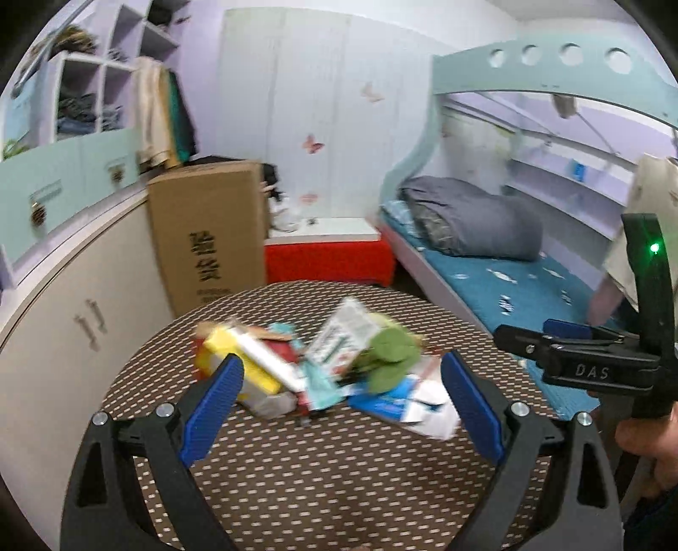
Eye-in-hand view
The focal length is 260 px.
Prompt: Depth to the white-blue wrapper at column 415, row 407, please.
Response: 9.3 inches

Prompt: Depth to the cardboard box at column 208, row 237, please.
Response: 35.8 inches

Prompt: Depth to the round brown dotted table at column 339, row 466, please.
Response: 7.8 inches

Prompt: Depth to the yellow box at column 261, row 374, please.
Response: 8.1 inches

